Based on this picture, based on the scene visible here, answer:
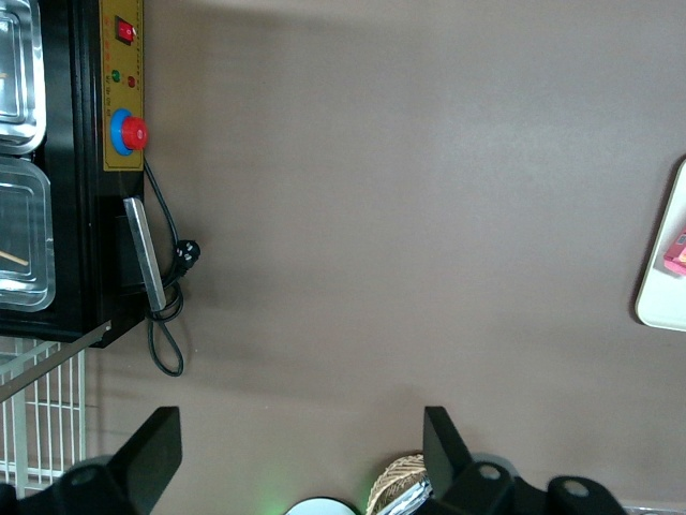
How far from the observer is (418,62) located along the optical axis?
551 mm

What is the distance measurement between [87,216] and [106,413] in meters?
0.392

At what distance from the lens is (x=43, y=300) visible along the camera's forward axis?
491 millimetres

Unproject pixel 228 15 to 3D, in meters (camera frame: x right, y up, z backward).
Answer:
(-0.157, 0.331, -0.552)

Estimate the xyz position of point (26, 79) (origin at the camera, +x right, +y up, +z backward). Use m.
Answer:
(-0.342, 0.196, -0.443)

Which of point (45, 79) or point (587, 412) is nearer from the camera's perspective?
point (45, 79)

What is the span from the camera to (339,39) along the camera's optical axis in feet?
1.802

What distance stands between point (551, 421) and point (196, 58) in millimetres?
758

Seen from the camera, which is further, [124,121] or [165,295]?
[165,295]

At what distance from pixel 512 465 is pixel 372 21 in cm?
70.2

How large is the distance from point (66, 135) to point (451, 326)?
55.4 cm

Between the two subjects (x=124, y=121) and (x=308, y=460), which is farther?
(x=308, y=460)

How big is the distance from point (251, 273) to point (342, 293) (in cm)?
14.1

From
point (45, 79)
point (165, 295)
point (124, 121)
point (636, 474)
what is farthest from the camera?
point (636, 474)

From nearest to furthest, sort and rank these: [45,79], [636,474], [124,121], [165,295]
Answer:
[45,79] → [124,121] → [165,295] → [636,474]

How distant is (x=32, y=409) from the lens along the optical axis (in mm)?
694

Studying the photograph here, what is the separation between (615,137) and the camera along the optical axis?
1.843ft

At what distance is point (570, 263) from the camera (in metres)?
0.602

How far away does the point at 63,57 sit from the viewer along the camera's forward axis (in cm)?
43.9

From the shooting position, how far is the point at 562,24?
53.3 cm

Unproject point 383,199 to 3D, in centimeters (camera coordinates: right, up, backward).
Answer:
(5.3, 9.1, -59.2)

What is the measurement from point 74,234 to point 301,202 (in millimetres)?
282

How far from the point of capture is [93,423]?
0.701 meters
